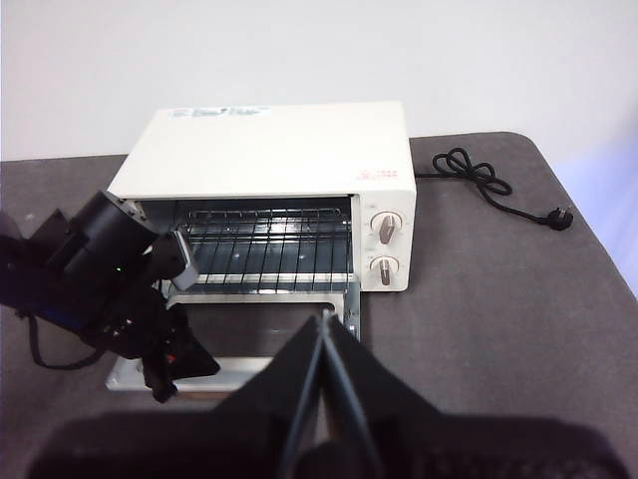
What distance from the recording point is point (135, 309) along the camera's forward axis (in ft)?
1.324

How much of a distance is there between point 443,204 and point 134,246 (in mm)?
543

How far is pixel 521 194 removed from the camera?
2.601ft

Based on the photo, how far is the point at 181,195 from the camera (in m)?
0.507

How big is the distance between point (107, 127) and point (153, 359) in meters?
0.641

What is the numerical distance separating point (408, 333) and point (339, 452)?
509 millimetres

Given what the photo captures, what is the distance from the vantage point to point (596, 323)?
0.594m

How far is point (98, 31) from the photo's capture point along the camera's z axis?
0.786m

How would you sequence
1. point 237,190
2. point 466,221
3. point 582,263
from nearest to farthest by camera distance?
point 237,190, point 582,263, point 466,221

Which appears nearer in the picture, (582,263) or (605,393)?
(605,393)

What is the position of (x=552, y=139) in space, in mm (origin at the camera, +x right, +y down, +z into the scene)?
(474, -208, 949)

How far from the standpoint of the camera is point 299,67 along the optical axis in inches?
32.99

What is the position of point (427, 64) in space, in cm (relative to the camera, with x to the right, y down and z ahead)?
(18.7, -32.3, 84.0)

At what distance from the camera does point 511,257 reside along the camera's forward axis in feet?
2.244

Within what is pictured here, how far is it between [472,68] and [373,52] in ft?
0.622

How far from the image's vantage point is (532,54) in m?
0.827

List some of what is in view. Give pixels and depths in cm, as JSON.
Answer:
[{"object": "oven", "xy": [279, 151], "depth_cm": 55.9}]

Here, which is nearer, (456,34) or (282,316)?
(282,316)
